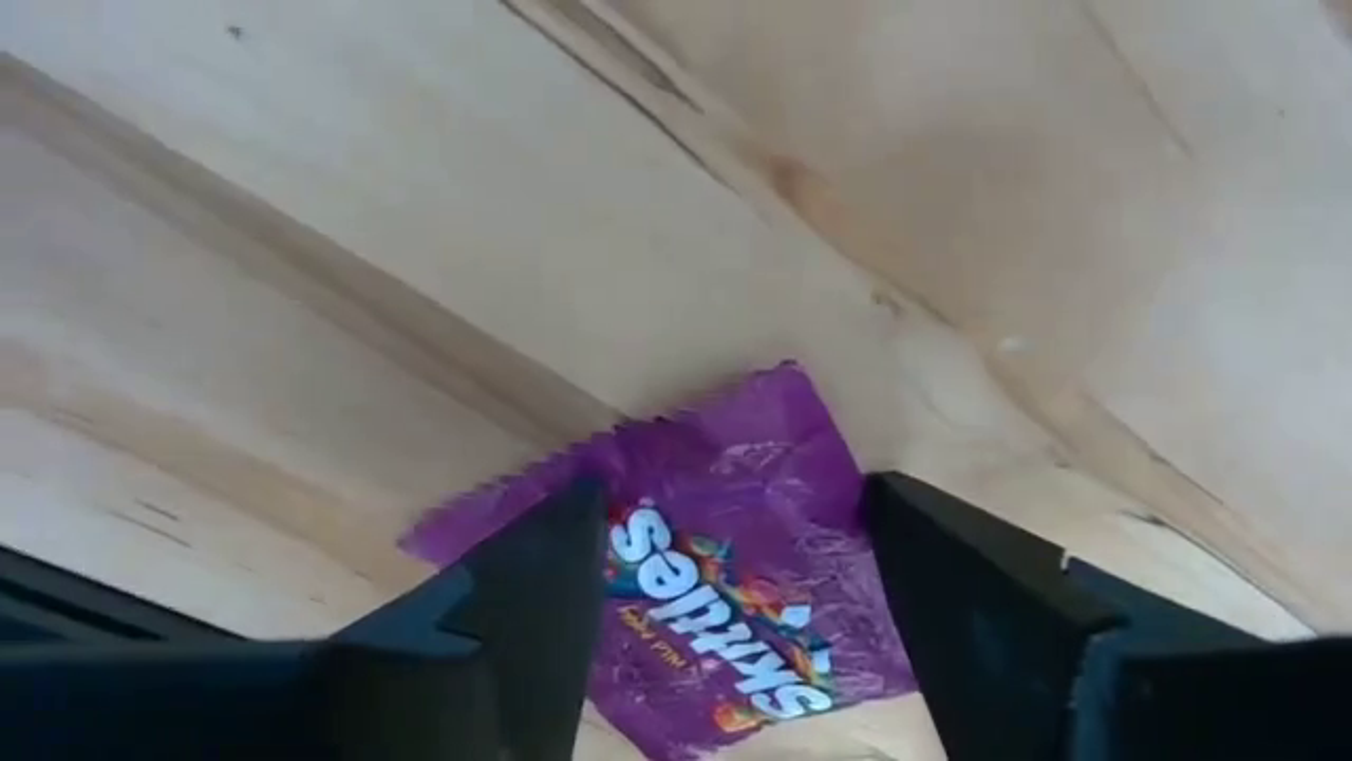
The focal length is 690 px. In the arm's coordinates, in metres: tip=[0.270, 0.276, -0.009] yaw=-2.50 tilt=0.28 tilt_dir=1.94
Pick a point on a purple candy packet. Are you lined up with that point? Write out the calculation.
Purple candy packet: at (748, 643)
Where the gripper would land: (758, 501)
Offset right in the image ≈ 0.000 m
Offset up in the image ≈ -0.029 m
Image right, in the arm's axes = (cos(yaw), sin(yaw)) = (cos(-2.50), sin(-2.50)) = (-0.801, -0.598)
Image up, in the arm's axes = (-sin(yaw), cos(yaw)) = (0.598, -0.801)
Move = offset right * image right + offset up * image up = 0.000 * (-0.801, -0.598) + (-0.029) * (0.598, -0.801) = (-0.017, 0.023) m
Target = tip + move = (0.270, 0.276) + (-0.017, 0.023) = (0.253, 0.299) m
Distance to move = sqrt((-0.017)^2 + 0.023^2) = 0.029 m
Lined up (within 0.02 m)? 0.029 >= 0.02, so no
